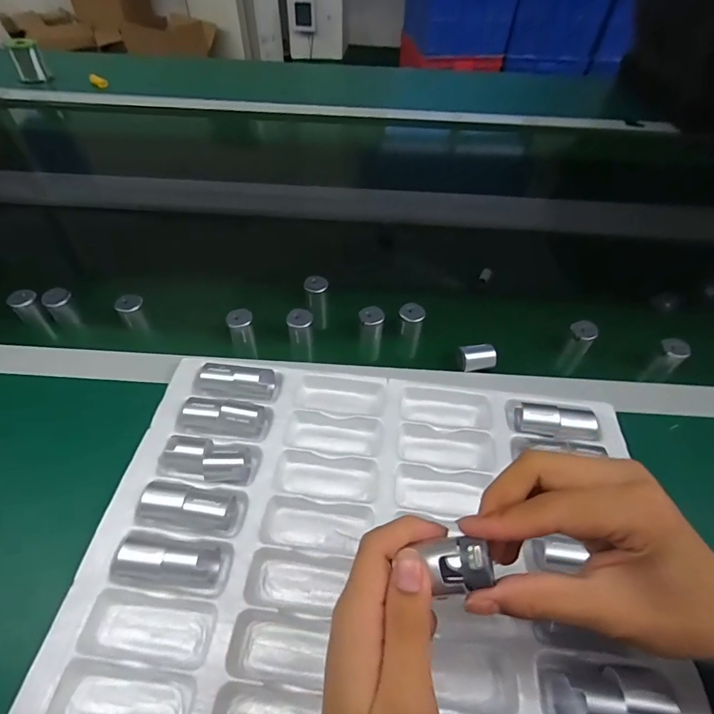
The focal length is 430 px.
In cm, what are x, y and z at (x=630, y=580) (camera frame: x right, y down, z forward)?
(12.6, 10.3, 19.6)

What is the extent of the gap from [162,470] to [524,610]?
1.036ft

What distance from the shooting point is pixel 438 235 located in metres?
0.94

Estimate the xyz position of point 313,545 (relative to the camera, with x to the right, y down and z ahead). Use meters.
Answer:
(-0.036, 0.158, 0.359)

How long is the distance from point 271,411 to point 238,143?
2049 millimetres

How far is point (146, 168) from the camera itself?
1825mm

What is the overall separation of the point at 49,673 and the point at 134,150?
1990 millimetres

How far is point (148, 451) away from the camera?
392mm

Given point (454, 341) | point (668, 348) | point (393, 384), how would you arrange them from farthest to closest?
point (454, 341) → point (668, 348) → point (393, 384)

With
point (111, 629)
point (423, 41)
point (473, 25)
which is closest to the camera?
point (111, 629)

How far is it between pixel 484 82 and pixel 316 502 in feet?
7.01

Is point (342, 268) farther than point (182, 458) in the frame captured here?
Yes

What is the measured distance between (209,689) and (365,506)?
16.4 cm

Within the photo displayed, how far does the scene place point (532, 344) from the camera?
873mm

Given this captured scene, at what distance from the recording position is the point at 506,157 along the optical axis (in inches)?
79.90

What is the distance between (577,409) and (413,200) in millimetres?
476

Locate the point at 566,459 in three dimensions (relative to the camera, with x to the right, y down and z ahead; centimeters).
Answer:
(11.1, 5.4, 22.6)

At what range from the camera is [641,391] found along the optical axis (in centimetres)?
61.6

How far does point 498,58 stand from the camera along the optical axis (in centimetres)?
219.2

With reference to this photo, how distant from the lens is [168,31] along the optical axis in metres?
2.22

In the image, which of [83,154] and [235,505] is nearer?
[235,505]

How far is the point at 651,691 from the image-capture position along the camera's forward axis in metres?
0.29
